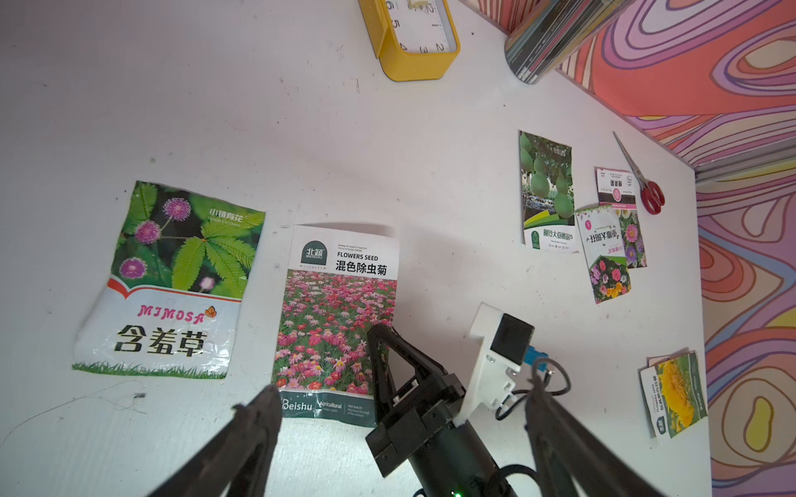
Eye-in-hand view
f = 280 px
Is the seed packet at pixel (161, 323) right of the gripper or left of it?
left
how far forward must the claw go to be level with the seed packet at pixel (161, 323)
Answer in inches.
approx. 4.6 inches
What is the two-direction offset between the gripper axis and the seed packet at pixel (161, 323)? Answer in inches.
7.8 inches to the left, 2.8 inches down
